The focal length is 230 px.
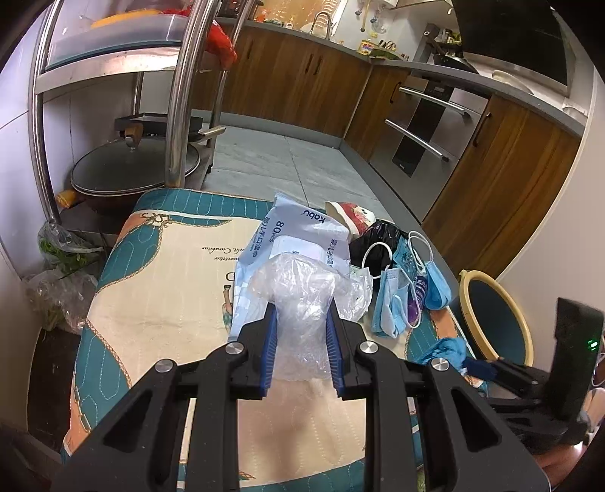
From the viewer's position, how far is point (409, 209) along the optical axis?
0.940 m

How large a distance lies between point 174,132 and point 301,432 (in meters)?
0.395

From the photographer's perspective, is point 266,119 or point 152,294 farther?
point 266,119

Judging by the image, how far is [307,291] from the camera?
12.2 cm

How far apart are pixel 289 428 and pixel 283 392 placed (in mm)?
36

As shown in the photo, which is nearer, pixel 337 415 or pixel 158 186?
pixel 337 415

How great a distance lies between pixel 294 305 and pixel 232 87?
162.5cm

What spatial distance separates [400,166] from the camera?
0.999m

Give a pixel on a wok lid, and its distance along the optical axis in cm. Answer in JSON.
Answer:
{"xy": [136, 166], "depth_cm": 36.8}

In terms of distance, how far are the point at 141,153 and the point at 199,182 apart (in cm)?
22.1

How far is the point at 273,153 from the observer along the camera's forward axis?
1217 millimetres

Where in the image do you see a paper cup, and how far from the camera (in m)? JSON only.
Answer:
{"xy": [351, 215], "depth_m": 0.379}

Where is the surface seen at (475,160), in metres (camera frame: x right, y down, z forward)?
(0.605, -0.305, 0.589)

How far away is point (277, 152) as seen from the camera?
1248 mm

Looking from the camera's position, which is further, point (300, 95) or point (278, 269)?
point (300, 95)

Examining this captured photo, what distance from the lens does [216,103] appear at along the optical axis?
0.682 meters

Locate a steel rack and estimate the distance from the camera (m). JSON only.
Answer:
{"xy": [181, 113], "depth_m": 0.261}

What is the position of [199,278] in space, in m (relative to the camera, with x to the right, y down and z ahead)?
(-0.112, 0.033, 0.242)

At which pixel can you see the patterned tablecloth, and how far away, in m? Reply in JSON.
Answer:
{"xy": [170, 284], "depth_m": 0.222}

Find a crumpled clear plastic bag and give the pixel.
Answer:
(298, 295)

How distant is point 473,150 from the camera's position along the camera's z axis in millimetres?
589

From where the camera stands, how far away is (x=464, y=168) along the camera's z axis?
0.638 meters

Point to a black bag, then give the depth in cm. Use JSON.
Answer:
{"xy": [384, 234], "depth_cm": 27.9}
